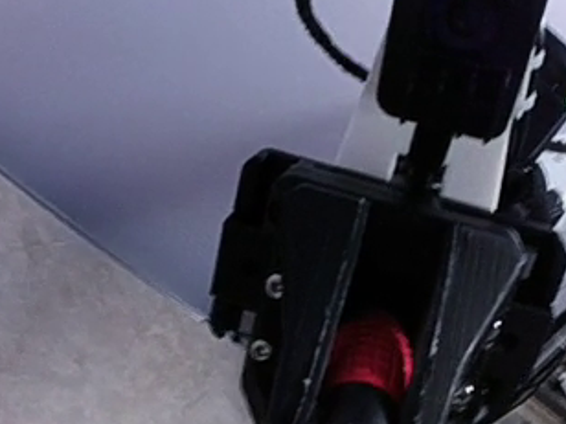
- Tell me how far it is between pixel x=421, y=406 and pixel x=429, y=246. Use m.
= 0.055
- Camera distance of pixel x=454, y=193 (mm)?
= 186
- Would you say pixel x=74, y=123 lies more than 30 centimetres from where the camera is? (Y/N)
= Y
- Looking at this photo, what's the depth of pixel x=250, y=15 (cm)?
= 64.7
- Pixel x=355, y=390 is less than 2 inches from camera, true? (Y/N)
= N
